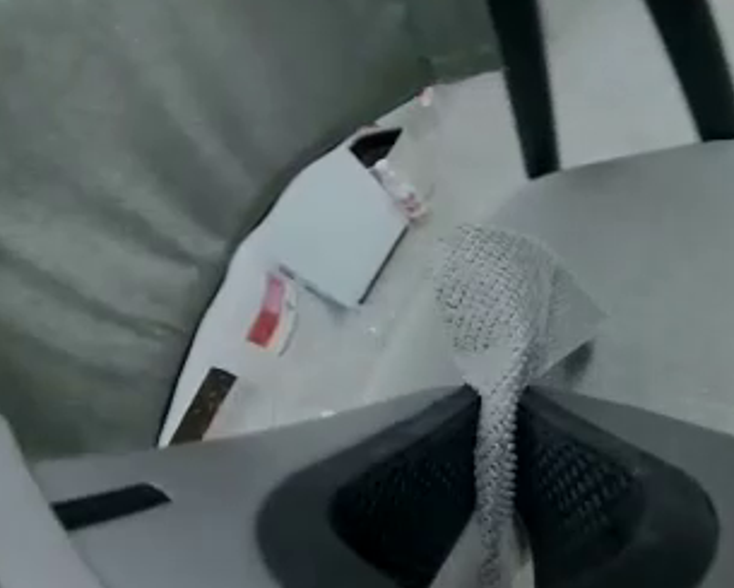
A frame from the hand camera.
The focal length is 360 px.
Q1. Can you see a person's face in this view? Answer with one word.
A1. No

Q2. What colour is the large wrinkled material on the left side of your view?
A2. Dark greyish green

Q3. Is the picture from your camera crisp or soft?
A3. It's soft and somewhat blurry, with little fine detail in the background.

Q4. distance from camera to the surface at 470,119 (mm)? A rough figure will do.
A4. 1099

Q5. What's the distance from my viewpoint to the cloth at pixel 494,312 (mm)? A rough figure will do.
A5. 94

